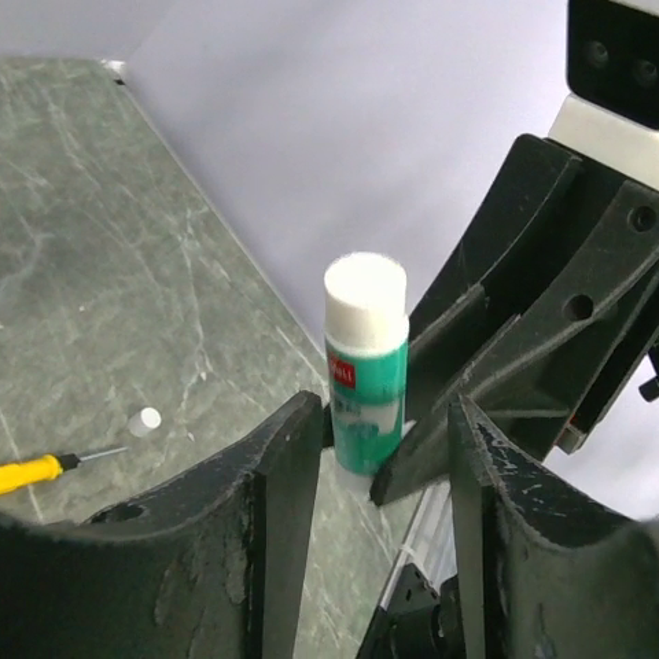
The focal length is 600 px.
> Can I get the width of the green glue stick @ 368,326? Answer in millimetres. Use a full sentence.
The green glue stick @ 368,326 measures 17 mm across.
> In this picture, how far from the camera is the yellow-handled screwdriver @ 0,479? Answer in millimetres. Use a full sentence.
The z-distance from the camera to the yellow-handled screwdriver @ 0,479 is 403 mm.
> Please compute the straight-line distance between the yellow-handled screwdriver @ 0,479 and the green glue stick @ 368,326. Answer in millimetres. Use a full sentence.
A straight line from the yellow-handled screwdriver @ 0,479 to the green glue stick @ 368,326 would be 409 mm long.
